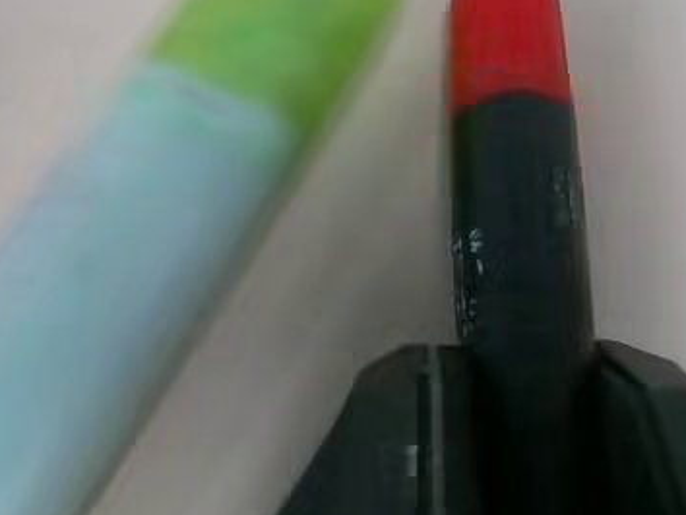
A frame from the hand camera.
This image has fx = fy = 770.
the spot at pixel (491, 161) depth value (cm)	9.5
closest to lens, the spot at pixel (245, 432) or the spot at pixel (402, 111)	spot at pixel (245, 432)
distance camera to the spot at pixel (258, 144) (cm)	10.2
